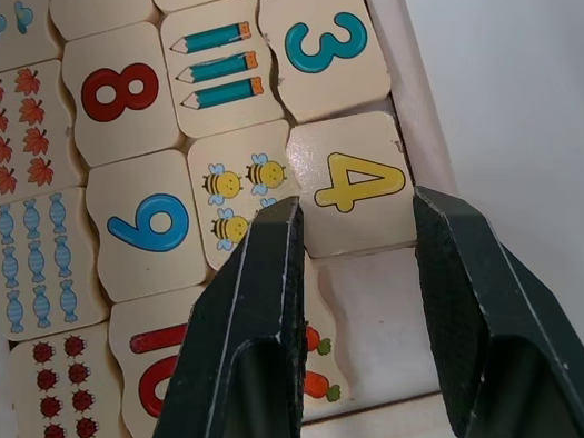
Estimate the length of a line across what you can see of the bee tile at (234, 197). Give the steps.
Actual size ≈ 2.7 cm
Endpoints: (196, 205), (297, 185)
Size in the image = √((297 - 196)² + (205 - 185)²) = 103 px
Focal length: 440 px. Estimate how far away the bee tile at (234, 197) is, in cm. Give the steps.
Distance = focal length · actual size / size in the image = 440 · 2.7 / 103 = 11.5 cm
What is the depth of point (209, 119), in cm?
11.3
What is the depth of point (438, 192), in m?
0.098
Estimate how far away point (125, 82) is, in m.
0.115
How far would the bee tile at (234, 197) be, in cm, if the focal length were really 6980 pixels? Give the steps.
Distance = focal length · actual size / size in the image = 6980 · 2.7 / 103 = 183.0 cm
